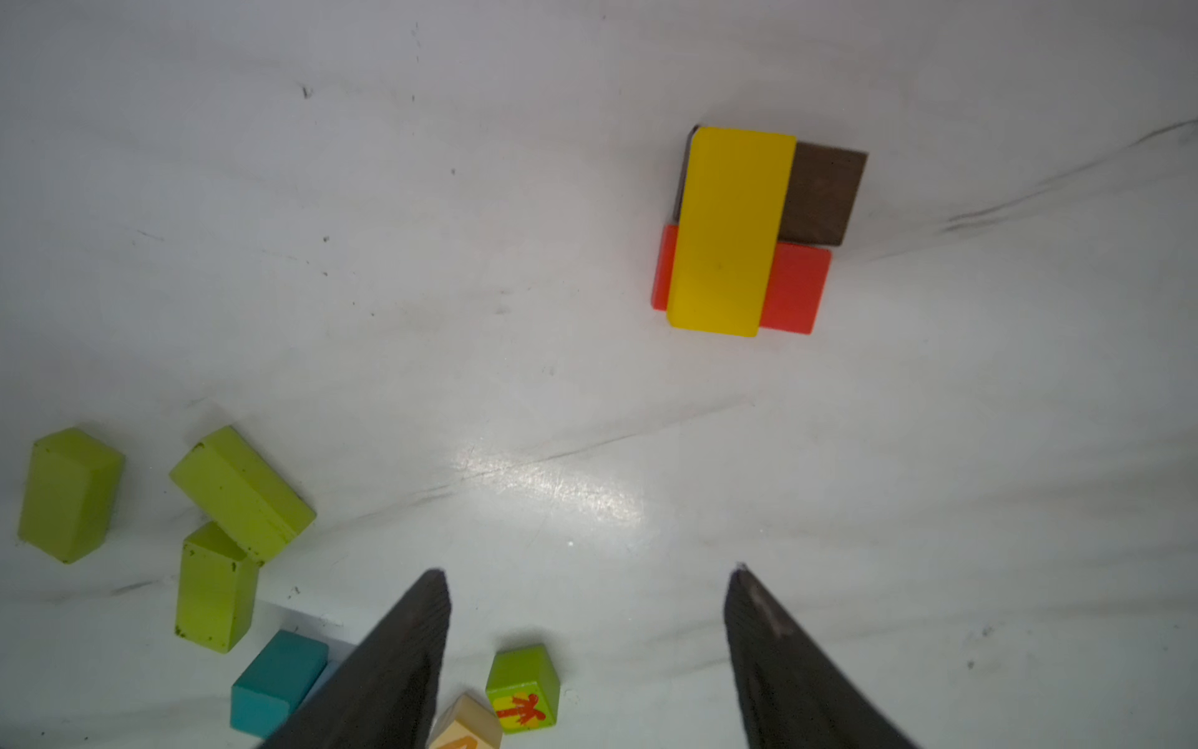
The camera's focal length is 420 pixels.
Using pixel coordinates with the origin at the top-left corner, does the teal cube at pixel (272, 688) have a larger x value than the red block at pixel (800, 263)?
no
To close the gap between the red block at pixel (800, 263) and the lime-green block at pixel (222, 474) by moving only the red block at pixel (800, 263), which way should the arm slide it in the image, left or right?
left
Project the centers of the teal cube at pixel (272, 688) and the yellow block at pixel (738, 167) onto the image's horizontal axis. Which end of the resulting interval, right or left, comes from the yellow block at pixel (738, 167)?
right
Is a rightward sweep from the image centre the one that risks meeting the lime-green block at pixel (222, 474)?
no
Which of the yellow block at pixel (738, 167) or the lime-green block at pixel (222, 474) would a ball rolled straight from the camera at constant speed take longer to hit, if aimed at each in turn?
the lime-green block
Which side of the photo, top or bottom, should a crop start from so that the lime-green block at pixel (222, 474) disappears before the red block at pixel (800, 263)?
bottom
